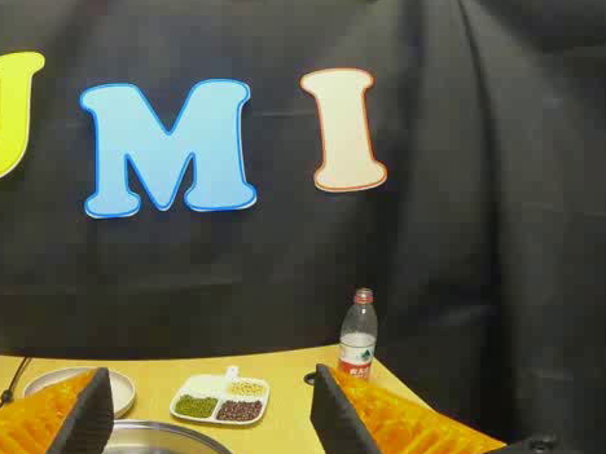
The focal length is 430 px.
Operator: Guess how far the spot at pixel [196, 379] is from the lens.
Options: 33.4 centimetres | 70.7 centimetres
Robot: 70.7 centimetres
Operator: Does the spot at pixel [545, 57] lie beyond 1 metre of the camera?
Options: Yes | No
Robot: No
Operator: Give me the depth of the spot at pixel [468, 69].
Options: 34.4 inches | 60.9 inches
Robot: 34.4 inches
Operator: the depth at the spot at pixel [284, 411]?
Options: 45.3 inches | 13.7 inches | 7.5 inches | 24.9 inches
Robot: 24.9 inches
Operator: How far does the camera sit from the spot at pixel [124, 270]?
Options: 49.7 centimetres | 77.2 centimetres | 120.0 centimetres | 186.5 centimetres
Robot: 77.2 centimetres
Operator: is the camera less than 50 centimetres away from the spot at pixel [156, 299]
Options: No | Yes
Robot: No
